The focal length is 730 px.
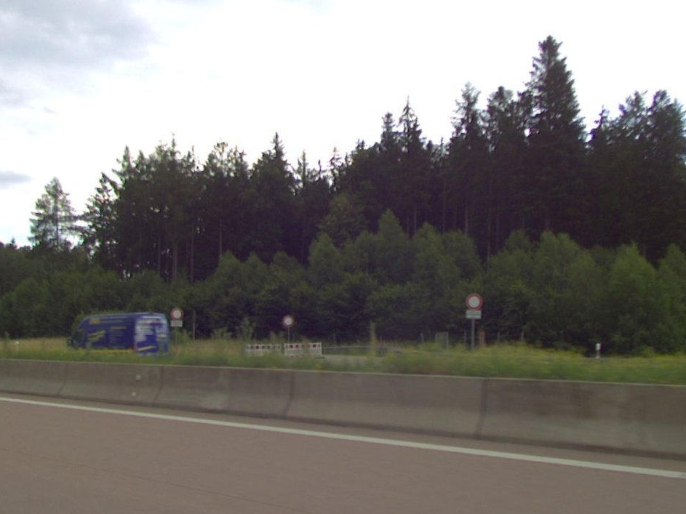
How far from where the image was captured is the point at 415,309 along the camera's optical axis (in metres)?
64.2

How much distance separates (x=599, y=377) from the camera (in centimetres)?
933

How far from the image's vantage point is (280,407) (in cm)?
1196

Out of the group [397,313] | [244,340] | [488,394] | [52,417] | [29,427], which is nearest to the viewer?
[488,394]

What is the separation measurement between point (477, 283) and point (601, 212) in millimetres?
20761

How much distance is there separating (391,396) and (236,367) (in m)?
3.74

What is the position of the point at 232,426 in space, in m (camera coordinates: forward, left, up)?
(11.23, 1.75, -2.61)

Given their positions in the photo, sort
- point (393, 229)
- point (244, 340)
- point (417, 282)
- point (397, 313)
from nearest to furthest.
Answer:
point (244, 340)
point (397, 313)
point (417, 282)
point (393, 229)

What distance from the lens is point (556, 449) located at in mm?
8932

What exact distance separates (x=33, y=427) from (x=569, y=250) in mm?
55221

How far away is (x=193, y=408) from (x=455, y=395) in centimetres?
537

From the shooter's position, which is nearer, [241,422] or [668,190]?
[241,422]

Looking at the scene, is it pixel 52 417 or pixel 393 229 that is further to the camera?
pixel 393 229

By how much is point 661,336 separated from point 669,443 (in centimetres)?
4953

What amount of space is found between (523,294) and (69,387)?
46.6 m

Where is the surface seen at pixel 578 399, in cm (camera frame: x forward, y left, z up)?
(914, -294, -174)

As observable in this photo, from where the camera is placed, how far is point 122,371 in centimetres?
1492

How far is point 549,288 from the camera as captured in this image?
6124cm

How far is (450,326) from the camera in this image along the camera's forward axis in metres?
62.6

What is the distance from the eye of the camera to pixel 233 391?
12.8 meters

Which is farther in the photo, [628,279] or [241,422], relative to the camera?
[628,279]

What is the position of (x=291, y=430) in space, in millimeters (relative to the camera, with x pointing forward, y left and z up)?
(10820, 786, -2554)

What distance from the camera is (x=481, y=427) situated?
9.75 meters
